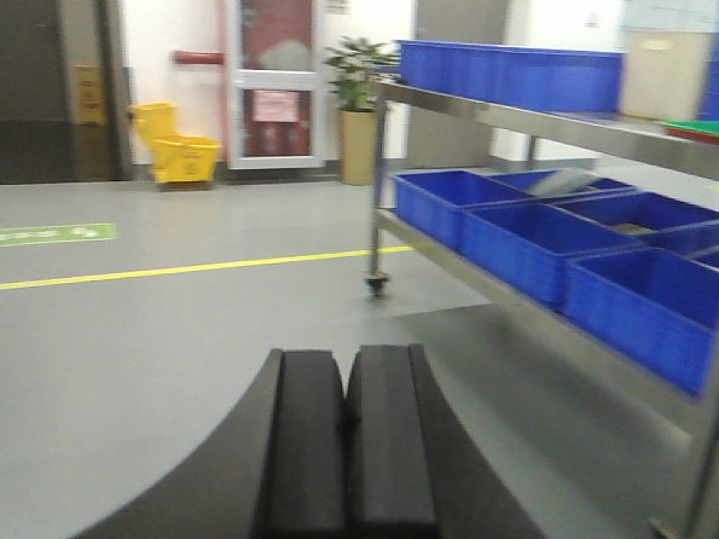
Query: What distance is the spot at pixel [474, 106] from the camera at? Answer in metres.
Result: 1.674 m from the camera.
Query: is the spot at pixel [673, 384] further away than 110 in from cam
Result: Nope.
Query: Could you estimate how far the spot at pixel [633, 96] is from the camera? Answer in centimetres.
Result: The spot at pixel [633, 96] sits about 166.4 cm away.
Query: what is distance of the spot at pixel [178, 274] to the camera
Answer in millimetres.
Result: The spot at pixel [178, 274] sits about 2569 mm away.
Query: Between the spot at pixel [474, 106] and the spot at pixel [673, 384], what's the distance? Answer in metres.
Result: Best guess: 0.867 m.
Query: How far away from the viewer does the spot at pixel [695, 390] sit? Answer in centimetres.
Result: Depth: 123.8 cm.
